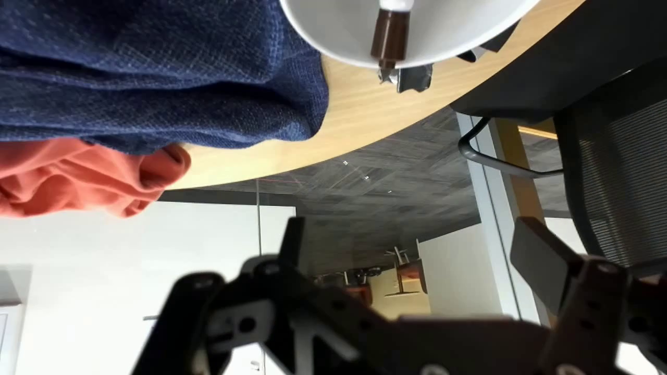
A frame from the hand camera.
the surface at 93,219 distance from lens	312.9 centimetres
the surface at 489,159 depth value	112.3 centimetres
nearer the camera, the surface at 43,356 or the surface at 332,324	the surface at 332,324
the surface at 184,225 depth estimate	345.7 centimetres
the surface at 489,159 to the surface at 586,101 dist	31.5 centimetres
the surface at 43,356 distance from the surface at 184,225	132.9 centimetres
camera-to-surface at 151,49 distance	21.0 centimetres
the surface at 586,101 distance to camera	109.7 centimetres
